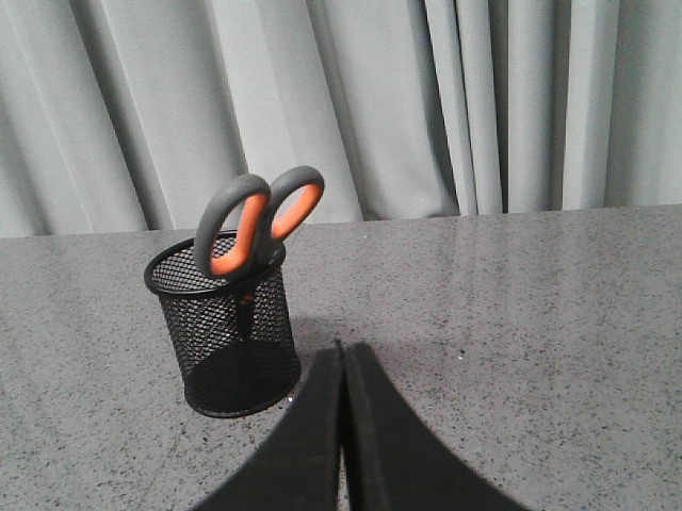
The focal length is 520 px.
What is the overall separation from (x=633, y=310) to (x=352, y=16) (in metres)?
0.39

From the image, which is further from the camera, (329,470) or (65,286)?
(65,286)

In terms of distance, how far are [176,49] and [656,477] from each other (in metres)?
0.56

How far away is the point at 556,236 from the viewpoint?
0.51 metres

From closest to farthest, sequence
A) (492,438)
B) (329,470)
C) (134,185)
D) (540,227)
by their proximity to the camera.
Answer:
(329,470) → (492,438) → (540,227) → (134,185)

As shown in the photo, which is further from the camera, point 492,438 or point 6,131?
point 6,131

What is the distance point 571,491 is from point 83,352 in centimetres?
36.7

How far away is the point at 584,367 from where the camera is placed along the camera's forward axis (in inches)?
13.34

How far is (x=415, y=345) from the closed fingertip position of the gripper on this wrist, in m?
0.27

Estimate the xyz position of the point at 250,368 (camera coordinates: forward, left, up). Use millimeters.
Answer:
(328, 59, -78)

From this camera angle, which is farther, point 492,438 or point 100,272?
point 100,272

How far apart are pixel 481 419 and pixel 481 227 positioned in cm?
28.0

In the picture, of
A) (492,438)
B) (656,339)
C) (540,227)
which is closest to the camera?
(492,438)

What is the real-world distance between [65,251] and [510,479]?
0.57 metres

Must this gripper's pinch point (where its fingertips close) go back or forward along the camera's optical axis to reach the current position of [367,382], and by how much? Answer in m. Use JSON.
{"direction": "back", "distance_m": 0.024}

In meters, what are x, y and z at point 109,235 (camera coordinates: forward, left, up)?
(0.667, 0.300, 0.011)

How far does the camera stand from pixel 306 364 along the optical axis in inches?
14.89

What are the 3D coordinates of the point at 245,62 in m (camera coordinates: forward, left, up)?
(0.559, 0.106, 0.194)

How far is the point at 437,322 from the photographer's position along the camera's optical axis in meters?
0.41

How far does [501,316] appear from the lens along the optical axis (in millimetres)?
401

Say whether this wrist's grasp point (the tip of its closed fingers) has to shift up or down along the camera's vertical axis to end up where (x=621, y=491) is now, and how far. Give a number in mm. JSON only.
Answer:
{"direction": "down", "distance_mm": 89}

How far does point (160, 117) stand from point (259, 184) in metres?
0.42

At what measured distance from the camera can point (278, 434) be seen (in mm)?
78

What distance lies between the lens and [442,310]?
0.42 metres

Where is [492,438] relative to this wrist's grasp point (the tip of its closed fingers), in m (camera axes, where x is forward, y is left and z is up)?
(0.179, -0.083, -0.078)

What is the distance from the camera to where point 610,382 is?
0.32 m

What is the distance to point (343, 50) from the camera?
56.8 centimetres
